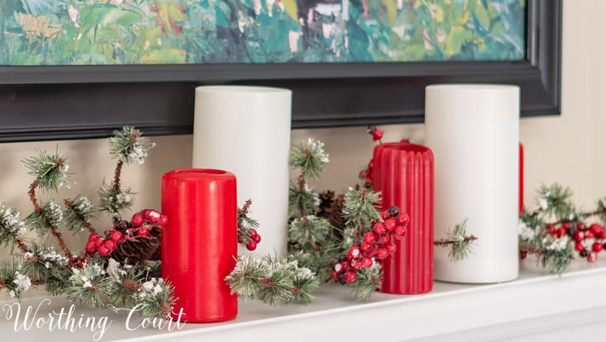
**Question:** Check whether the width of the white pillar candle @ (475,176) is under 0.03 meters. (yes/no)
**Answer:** no

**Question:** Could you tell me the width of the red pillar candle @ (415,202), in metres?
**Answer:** Looks like 0.05 meters.

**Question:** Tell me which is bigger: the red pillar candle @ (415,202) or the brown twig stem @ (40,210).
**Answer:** That's the red pillar candle.

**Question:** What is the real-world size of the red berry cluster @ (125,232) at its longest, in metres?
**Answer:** Around 0.08 meters, longest side.

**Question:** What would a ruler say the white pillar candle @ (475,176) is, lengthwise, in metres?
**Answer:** I'd say 0.21 meters.

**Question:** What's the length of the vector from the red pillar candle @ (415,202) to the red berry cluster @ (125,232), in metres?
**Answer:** Looks like 0.29 meters.

